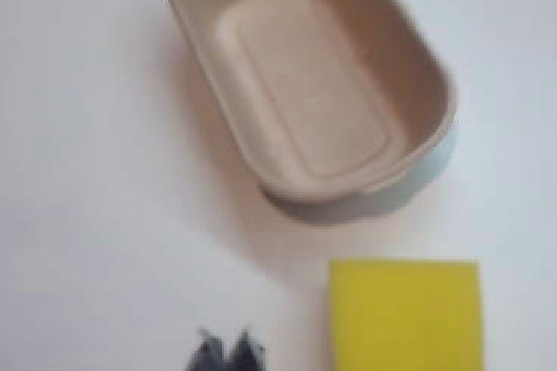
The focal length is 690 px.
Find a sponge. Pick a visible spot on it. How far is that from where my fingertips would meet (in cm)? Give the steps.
Where the fingertips would meet: pixel (222, 352), depth ≈ 9.6 cm
Sponge: pixel (406, 356), depth ≈ 28.9 cm
Ahead = object depth - fingertip depth = 28.9 - 9.6 = 19.3 cm
Right of the fingertips ≈ 5.9 cm
Down from the fingertips ≈ 7.7 cm
Distance = √(ahead² + right² + down²) = √(19.3² + 5.9² + 7.7²) = 21.6 cm
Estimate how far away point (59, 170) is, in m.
0.399
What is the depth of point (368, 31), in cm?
39.6
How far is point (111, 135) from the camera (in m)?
0.407
